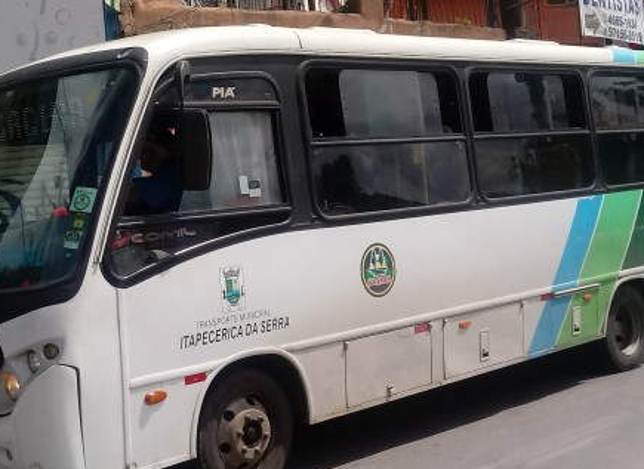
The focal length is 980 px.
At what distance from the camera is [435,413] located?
7.90 m

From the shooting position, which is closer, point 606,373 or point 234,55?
point 234,55

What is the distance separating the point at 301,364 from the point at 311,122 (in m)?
1.55

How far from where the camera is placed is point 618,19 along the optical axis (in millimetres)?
20348

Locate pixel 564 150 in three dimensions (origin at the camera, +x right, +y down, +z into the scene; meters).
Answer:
(2.06, -0.72, 8.30)

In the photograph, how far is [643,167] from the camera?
29.9 ft

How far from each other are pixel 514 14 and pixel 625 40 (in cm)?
647

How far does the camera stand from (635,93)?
924 centimetres

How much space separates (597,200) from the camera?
27.9 feet

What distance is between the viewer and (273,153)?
605 centimetres

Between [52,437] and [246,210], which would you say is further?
[246,210]

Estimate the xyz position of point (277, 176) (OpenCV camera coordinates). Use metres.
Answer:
(-0.28, -0.36, 6.06)

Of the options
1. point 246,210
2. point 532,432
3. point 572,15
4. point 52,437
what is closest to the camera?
point 52,437

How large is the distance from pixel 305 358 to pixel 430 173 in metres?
1.80

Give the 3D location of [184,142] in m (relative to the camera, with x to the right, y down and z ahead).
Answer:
(-0.74, -0.50, 5.26)

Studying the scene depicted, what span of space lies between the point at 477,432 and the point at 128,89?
12.1ft

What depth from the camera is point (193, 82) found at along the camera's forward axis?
221 inches

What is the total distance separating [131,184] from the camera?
17.2 feet

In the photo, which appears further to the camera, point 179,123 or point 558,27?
point 558,27

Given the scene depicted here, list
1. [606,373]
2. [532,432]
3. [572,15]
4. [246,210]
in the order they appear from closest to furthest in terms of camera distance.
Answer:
[246,210] → [532,432] → [606,373] → [572,15]

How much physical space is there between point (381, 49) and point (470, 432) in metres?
2.88

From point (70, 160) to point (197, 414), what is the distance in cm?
155

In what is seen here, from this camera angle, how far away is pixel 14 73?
5894 mm
